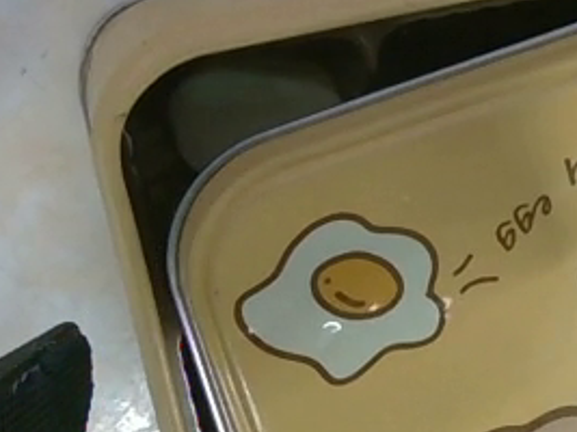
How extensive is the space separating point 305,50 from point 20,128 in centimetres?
7.6

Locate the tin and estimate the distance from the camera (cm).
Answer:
(119,115), 13.9 cm

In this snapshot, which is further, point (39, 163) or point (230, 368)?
point (39, 163)

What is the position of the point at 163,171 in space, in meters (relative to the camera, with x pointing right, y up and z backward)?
(-0.019, 0.007, -0.148)

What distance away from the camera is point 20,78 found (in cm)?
19.5

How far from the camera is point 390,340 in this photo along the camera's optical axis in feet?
0.507

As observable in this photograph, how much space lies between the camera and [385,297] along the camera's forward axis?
152 millimetres

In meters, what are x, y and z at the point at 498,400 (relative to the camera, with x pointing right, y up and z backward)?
(0.038, -0.033, -0.165)

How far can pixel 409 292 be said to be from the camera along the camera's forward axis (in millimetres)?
153

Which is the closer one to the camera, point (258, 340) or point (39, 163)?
point (258, 340)

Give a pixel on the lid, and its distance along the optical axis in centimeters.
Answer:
[534, 309], 16.1 centimeters

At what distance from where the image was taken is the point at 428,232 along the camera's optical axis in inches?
5.91

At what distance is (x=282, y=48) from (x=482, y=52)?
0.034 m

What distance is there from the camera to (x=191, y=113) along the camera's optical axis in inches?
5.78

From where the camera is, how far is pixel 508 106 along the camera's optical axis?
0.482 feet

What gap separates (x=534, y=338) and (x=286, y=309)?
1.85 inches

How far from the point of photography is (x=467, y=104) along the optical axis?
5.70 inches

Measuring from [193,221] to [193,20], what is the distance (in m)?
0.043
